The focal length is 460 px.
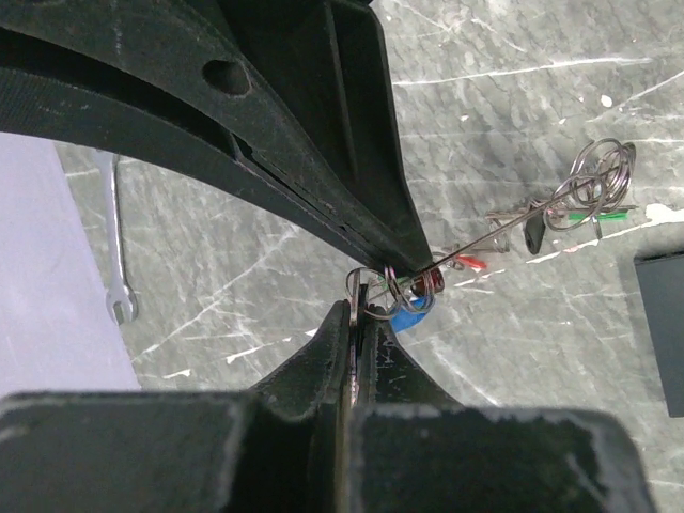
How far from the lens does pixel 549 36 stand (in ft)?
0.972

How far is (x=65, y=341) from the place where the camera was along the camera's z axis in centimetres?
54.2

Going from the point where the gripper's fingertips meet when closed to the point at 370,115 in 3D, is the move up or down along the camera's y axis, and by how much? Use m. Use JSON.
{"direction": "up", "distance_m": 0.062}

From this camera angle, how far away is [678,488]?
293mm

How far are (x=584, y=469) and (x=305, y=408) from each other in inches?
1.86

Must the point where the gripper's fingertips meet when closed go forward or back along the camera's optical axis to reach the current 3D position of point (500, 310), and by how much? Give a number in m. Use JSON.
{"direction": "forward", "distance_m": 0.191}

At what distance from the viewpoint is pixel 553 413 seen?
0.107ft

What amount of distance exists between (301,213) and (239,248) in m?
0.352

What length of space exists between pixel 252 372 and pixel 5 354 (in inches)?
9.86

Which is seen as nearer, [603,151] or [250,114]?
[250,114]

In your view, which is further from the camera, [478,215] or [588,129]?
[478,215]

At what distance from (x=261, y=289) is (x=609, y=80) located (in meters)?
0.340

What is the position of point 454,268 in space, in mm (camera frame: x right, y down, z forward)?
(88, 10, 354)

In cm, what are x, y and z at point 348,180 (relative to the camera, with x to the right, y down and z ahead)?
(0.2, -2.0, 12.3)

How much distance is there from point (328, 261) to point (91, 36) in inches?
13.17

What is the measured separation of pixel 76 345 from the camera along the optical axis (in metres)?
0.549

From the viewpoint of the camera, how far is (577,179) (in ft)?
0.965

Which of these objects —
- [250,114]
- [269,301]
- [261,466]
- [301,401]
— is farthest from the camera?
[269,301]

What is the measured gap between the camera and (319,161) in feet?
0.377

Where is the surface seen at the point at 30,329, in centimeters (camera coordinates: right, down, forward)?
(-33.1, 7.8, 51.9)

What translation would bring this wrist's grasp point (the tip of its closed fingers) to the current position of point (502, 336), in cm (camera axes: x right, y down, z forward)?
(11.6, 4.2, 19.3)

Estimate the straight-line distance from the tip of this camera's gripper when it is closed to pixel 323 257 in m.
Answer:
0.269

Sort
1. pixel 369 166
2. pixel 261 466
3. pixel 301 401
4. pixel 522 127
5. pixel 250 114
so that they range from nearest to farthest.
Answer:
pixel 261 466
pixel 301 401
pixel 250 114
pixel 369 166
pixel 522 127

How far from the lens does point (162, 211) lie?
517mm

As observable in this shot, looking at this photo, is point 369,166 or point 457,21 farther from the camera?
point 457,21

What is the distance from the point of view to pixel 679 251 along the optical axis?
274 millimetres

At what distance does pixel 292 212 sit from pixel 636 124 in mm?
261
